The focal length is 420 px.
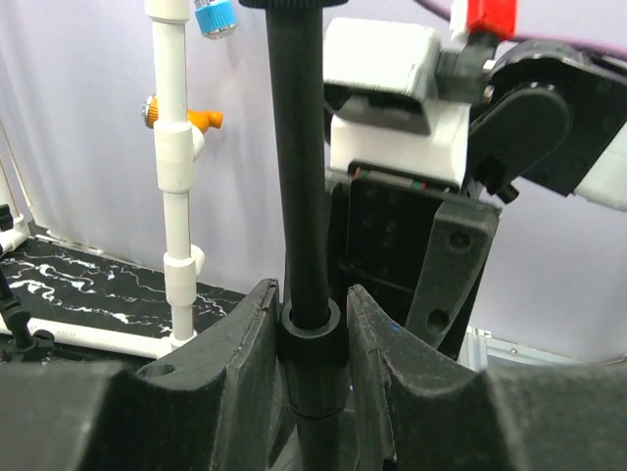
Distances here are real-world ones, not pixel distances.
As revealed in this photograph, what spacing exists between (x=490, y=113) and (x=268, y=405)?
0.16m

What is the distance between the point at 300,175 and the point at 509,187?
157mm

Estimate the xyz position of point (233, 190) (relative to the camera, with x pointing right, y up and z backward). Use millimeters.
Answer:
(-116, 65, -619)

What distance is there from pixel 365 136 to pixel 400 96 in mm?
34

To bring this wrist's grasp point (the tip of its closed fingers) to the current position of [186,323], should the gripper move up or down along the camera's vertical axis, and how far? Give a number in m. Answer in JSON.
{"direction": "down", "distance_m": 0.087}

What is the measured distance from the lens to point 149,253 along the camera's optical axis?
74.5 centimetres

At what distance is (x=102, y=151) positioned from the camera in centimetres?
66.3

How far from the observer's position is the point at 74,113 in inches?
25.16

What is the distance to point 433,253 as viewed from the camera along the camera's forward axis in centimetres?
16.1

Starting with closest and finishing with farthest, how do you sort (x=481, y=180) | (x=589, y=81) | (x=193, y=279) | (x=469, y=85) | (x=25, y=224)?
(x=469, y=85), (x=589, y=81), (x=481, y=180), (x=193, y=279), (x=25, y=224)

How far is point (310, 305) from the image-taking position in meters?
0.12

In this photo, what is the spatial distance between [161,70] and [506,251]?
0.48 m

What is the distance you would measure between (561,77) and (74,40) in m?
0.61

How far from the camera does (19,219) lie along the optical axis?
0.71m

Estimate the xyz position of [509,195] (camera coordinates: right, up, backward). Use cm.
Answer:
(10.2, 2.1, -21.7)

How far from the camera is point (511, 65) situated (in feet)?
0.62

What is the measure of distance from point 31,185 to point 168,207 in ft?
1.60

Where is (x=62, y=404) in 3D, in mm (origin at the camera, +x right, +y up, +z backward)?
(-19, -13, -32)

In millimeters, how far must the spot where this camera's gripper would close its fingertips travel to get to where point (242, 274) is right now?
564

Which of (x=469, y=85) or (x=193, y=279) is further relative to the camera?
(x=193, y=279)

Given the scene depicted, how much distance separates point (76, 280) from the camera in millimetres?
673

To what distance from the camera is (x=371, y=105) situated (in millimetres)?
153

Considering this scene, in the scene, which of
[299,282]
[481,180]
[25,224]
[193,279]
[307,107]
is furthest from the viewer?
[25,224]

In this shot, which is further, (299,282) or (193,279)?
(193,279)

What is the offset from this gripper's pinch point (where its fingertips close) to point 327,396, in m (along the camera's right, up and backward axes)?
(0.005, -0.030, 0.020)

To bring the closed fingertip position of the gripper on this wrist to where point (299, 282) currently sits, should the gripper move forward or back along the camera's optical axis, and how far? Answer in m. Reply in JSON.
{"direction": "back", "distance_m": 0.037}

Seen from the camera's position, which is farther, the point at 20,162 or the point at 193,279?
the point at 20,162
